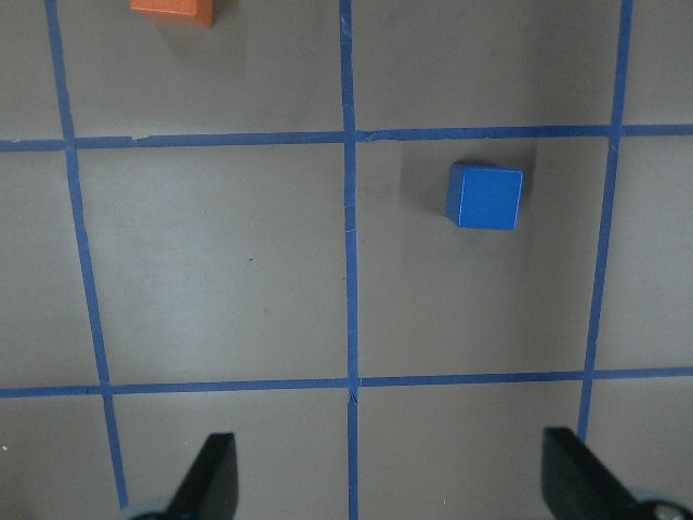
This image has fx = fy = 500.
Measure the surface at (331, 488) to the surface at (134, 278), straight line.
11.7 inches
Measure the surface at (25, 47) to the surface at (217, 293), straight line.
10.4 inches
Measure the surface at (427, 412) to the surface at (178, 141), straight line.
14.0 inches
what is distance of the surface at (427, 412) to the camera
20.3 inches
